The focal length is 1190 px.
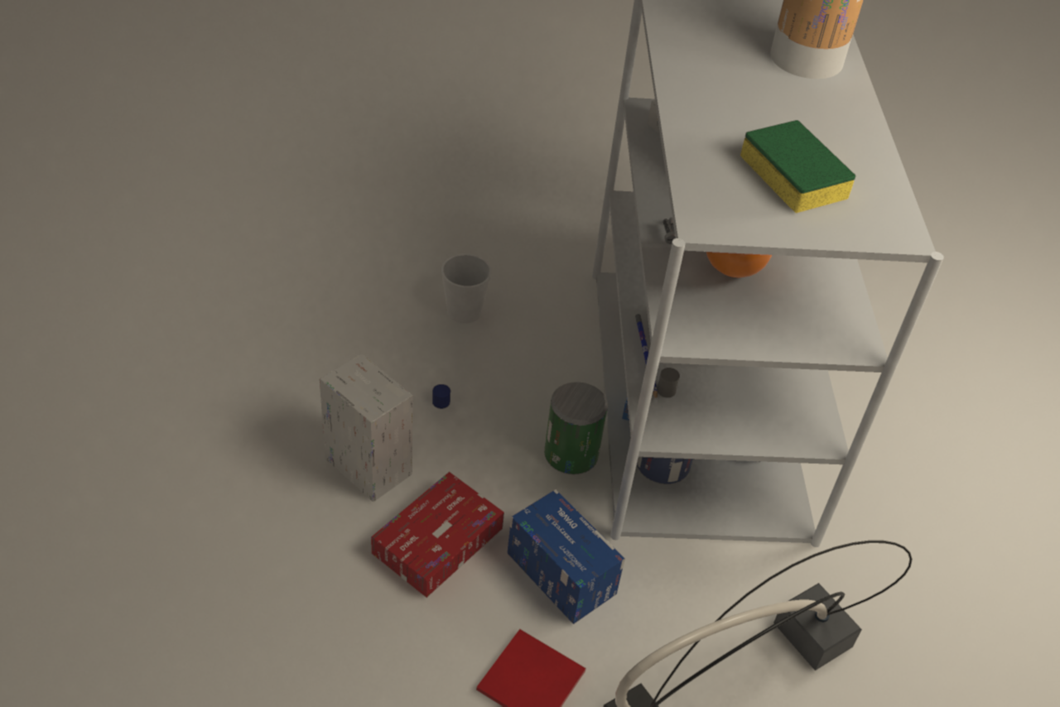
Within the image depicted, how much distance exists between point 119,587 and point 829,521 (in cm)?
87.2

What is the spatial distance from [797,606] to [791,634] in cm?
14.3

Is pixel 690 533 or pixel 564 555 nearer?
pixel 564 555

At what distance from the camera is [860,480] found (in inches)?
63.87

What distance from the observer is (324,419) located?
1515 mm

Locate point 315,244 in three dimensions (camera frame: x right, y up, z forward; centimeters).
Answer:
(-33.7, 17.1, 187.5)

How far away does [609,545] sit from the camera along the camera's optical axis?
1.420 metres

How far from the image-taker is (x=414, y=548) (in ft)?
4.741

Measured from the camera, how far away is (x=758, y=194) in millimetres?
1239

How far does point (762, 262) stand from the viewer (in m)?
1.355

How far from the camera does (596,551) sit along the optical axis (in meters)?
1.412

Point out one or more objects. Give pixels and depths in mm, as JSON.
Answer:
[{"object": "can", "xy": [575, 427], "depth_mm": 1518}, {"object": "bolt", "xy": [668, 232], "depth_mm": 1422}]

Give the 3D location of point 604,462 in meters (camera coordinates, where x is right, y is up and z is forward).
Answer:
(0.101, -0.147, 1.610)

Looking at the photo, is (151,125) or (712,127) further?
(151,125)

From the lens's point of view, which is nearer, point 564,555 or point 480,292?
point 564,555

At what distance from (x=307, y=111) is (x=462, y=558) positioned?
3.279ft

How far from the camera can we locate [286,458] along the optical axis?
157.4 cm

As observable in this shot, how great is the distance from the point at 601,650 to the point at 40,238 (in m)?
1.081
